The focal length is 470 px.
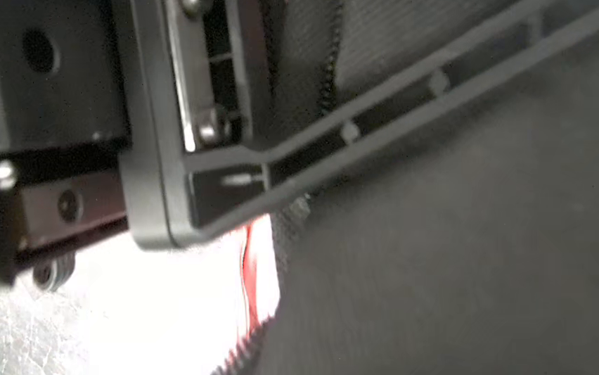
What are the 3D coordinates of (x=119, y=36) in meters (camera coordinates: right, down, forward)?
(-0.033, -0.026, 0.083)

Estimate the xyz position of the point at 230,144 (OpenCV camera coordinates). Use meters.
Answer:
(-0.013, -0.007, 0.087)

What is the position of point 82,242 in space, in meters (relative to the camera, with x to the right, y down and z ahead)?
(-0.043, 0.010, 0.086)

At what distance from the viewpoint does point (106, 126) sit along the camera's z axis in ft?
0.258

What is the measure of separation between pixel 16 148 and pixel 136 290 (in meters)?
0.264

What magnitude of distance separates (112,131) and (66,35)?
1.7cm

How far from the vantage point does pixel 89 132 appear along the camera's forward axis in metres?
0.074

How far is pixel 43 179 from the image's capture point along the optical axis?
0.242 ft

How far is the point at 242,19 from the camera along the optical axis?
0.088m

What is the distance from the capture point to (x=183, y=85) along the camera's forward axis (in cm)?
8.3

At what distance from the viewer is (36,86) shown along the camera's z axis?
0.065 m

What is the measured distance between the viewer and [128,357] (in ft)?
1.019

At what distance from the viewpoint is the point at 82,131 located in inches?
2.88

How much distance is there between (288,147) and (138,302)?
0.843ft

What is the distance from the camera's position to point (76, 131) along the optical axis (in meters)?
0.072
